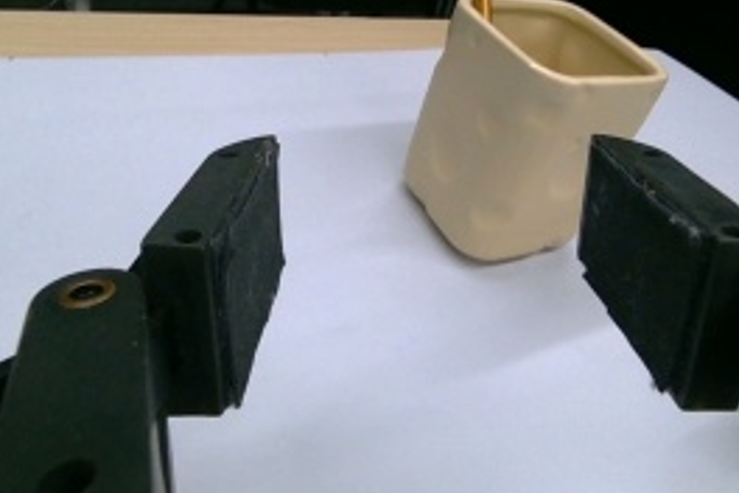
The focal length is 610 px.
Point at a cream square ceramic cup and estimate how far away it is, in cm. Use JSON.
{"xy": [544, 79], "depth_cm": 23.9}
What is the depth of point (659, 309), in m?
0.086
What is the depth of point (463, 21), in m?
0.273
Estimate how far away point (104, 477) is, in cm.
4.8
